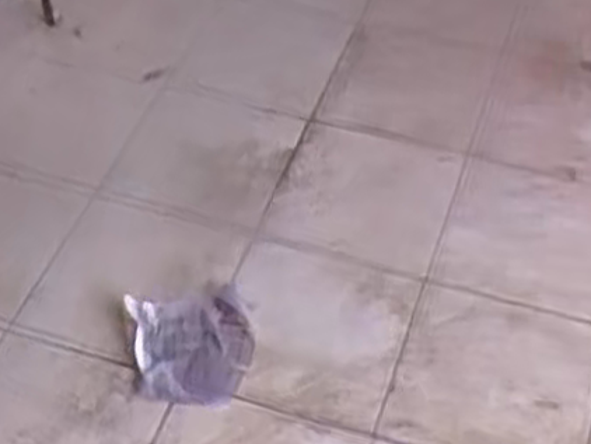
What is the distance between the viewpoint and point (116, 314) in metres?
1.753

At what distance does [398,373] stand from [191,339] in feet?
1.063

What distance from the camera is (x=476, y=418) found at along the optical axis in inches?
62.31

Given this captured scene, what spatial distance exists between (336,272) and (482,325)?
24.3 cm

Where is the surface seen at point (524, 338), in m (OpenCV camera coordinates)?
(0.354, 0.180, 1.674)

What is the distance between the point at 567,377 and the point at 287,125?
0.648 metres

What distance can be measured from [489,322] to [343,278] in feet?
0.781

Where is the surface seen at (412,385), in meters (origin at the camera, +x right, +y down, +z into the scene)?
(0.174, 0.243, 1.616)

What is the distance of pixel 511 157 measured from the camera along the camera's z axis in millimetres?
1924

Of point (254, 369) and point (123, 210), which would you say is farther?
point (123, 210)

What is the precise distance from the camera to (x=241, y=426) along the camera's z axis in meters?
1.582

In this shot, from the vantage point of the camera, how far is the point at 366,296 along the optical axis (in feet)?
5.552

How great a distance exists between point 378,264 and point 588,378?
1.221ft

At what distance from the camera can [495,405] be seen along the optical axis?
5.237 feet

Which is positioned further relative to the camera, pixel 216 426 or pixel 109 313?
pixel 109 313

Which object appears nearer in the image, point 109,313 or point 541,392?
point 541,392

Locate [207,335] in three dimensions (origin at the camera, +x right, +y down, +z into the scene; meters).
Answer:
(-0.136, 0.176, 1.692)

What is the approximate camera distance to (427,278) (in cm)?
174.0

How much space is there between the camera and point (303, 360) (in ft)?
5.457

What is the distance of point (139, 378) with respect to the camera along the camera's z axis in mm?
1618

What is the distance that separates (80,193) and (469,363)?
746 mm
